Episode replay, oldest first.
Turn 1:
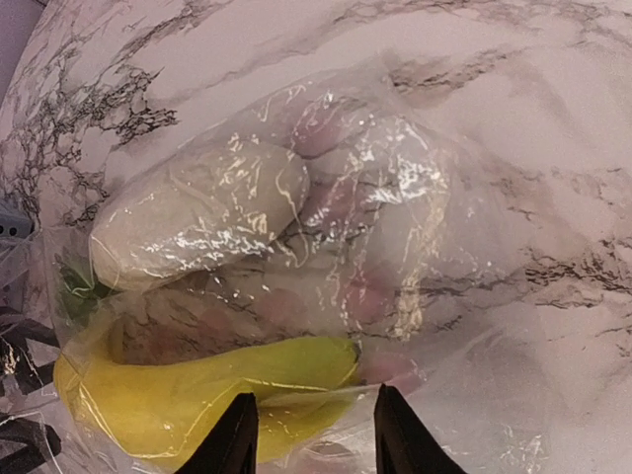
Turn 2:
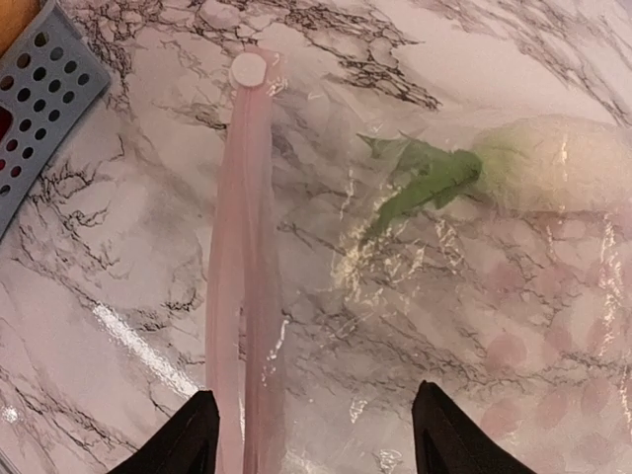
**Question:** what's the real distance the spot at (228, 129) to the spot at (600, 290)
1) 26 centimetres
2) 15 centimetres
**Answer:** 1

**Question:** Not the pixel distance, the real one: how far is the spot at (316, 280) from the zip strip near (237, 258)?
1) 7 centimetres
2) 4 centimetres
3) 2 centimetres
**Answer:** 2

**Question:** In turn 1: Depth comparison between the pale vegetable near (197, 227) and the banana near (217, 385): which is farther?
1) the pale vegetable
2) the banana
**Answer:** 1

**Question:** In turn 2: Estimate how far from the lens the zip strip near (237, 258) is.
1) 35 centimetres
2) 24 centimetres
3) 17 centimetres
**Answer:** 3

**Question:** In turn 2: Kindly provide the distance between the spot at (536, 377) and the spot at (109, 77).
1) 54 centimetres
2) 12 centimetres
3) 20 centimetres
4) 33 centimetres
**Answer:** 4

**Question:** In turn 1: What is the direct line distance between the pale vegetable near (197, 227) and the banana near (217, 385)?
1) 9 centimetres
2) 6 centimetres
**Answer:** 2

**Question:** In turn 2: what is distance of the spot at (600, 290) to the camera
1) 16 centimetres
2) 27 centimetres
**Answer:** 1

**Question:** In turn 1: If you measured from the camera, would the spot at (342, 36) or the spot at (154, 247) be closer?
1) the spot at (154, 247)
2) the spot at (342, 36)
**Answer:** 1

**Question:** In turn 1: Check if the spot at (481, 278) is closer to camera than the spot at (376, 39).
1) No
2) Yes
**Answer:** 2

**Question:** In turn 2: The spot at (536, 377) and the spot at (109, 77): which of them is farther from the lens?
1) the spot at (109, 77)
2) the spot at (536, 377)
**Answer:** 1

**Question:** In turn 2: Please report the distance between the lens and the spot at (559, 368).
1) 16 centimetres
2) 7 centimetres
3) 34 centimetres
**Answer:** 1

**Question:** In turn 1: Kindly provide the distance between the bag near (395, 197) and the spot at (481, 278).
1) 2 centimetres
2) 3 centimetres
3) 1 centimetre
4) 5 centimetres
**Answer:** 4

